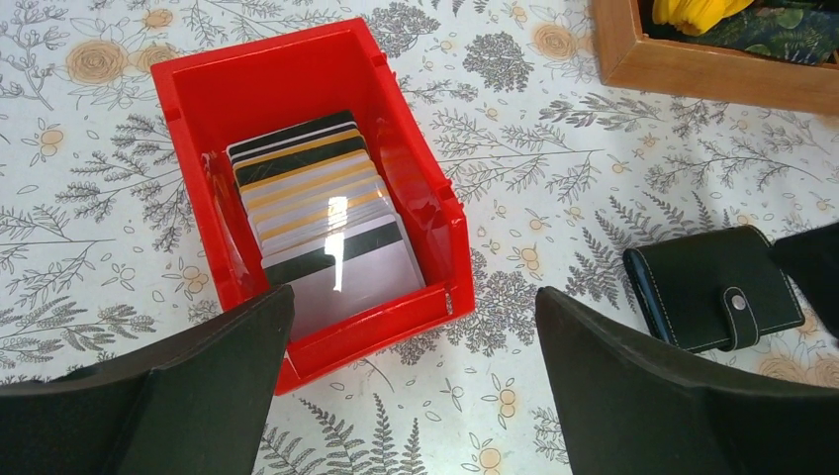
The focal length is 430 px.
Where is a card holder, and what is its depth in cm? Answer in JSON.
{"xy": [717, 301], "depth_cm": 28.3}
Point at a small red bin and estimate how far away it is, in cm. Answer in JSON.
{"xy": [239, 91], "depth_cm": 24.6}
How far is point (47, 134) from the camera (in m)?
0.28
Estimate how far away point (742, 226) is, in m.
0.31
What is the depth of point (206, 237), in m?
0.19
